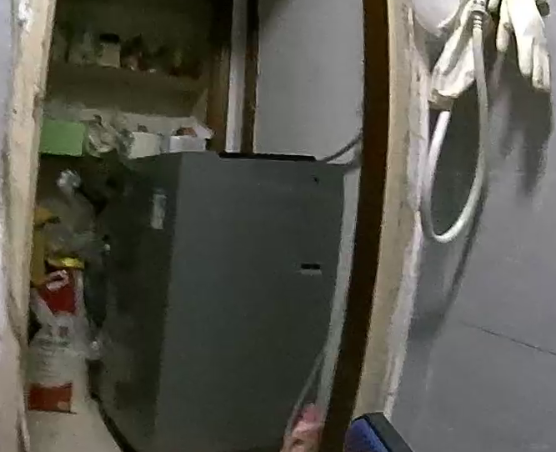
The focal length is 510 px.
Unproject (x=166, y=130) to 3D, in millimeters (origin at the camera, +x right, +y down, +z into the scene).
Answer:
(-454, -402, 2083)

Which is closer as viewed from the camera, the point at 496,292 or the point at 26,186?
the point at 26,186

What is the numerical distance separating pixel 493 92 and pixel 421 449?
74.7 cm

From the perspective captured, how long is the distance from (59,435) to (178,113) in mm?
1366

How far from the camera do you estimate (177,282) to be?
1146 mm

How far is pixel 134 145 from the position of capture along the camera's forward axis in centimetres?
194.3

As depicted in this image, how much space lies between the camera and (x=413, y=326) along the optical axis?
1.021 metres

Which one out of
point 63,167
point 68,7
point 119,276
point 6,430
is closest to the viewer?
point 6,430

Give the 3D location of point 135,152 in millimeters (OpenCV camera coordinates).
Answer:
(-551, -295, 1946)

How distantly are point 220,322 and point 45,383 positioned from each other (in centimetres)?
72.9

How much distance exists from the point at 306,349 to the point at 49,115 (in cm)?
130.1

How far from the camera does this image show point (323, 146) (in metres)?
1.556

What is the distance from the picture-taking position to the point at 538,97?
2.808 ft

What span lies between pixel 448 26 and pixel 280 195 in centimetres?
60.1

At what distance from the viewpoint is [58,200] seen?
162.6 cm

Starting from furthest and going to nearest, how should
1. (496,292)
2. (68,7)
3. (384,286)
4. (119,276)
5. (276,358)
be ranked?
(68,7), (119,276), (276,358), (384,286), (496,292)

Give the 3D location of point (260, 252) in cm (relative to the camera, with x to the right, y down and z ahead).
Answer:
(-4.3, 6.4, 126.4)

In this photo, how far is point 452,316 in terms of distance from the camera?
101.9 cm

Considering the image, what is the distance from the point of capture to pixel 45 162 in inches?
66.31

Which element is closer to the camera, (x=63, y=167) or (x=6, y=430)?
(x=6, y=430)

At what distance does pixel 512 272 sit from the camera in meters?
0.898

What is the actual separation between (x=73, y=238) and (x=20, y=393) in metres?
1.044

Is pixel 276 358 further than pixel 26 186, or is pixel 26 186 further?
pixel 276 358
